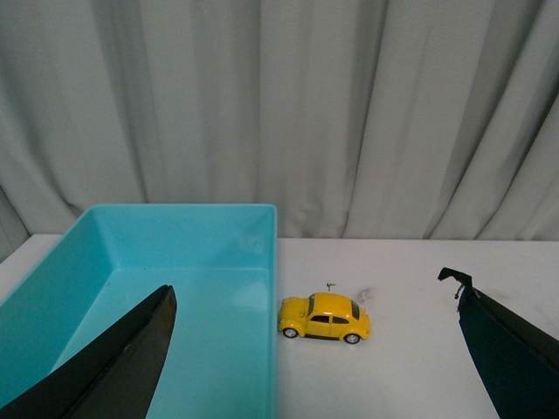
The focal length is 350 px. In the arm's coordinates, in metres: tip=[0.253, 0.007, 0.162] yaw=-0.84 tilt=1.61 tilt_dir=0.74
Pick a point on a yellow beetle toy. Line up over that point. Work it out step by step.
Yellow beetle toy: at (325, 318)
Spot straight below the gripper: below the picture
Gap right in the picture ≈ 0.046 m
Gap up in the picture ≈ 0.206 m
Picture right, in the arm's axes = (cos(yaw), sin(yaw)) = (cos(-0.84), sin(-0.84)) = (0.667, -0.745)
Picture up, in the arm's axes = (-sin(yaw), cos(yaw)) = (0.745, 0.667)
Move = gap right × picture right + gap up × picture up = 0.046 × (0.667, -0.745) + 0.206 × (0.745, 0.667) = (0.184, 0.103) m
New position = tip + move = (0.253, 0.007) + (0.184, 0.103) = (0.437, 0.110) m
Length of the move = √(0.184² + 0.103²) = 0.211 m
Lined up before the move (within 0.02 m)? 0.211 ≥ 0.02, so no
